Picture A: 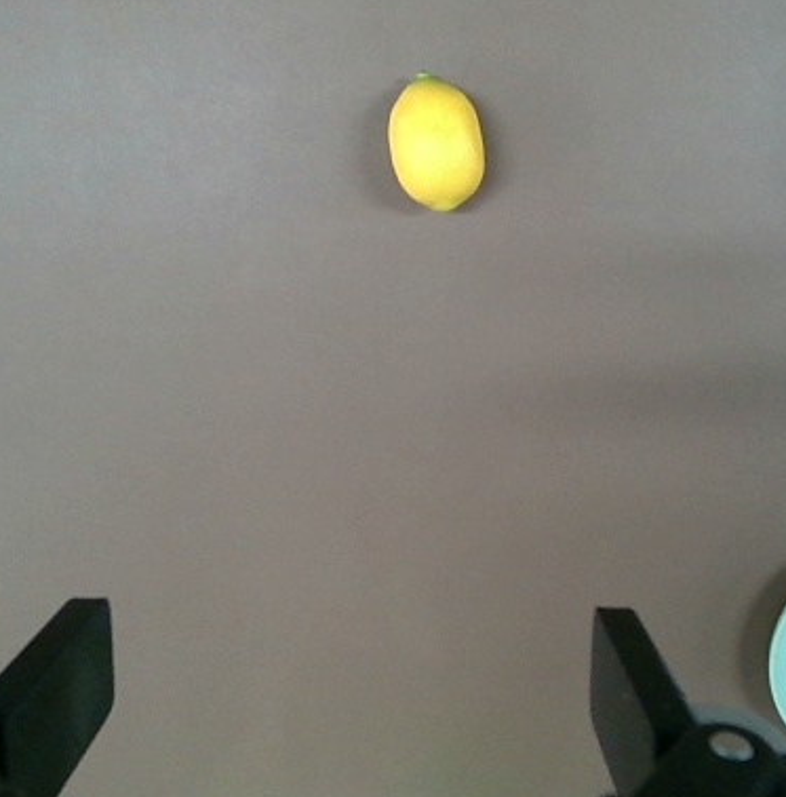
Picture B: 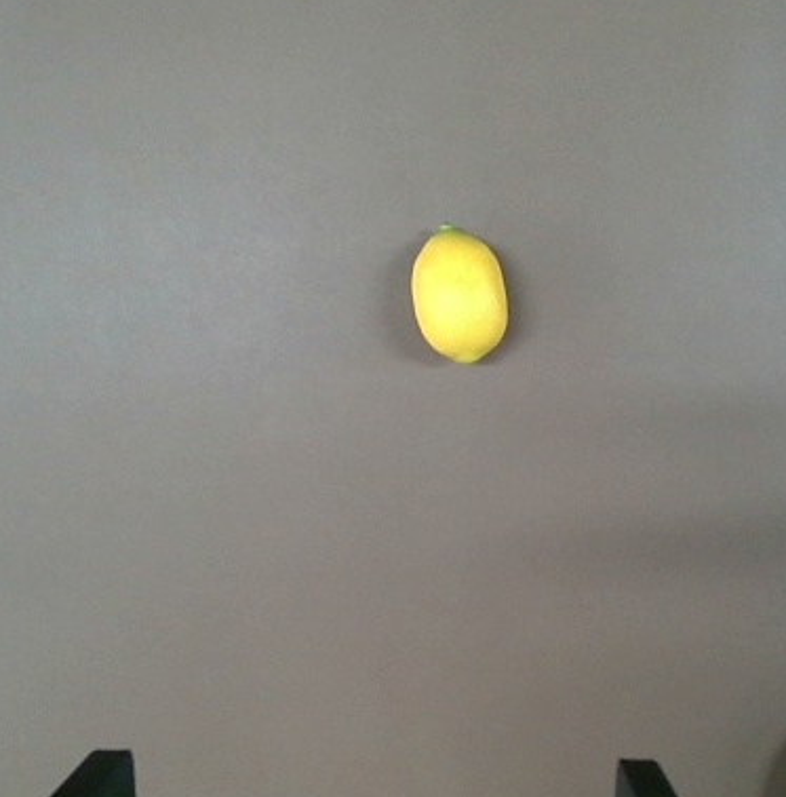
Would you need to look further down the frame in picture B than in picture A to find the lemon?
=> yes
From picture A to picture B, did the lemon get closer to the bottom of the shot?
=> yes
